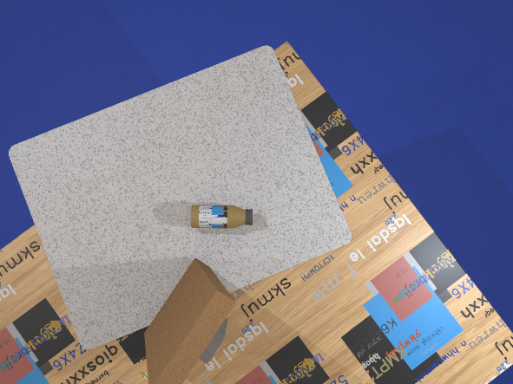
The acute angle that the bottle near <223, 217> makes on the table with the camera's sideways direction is 1 deg.
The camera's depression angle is 85 deg.
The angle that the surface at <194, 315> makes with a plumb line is 17 deg.
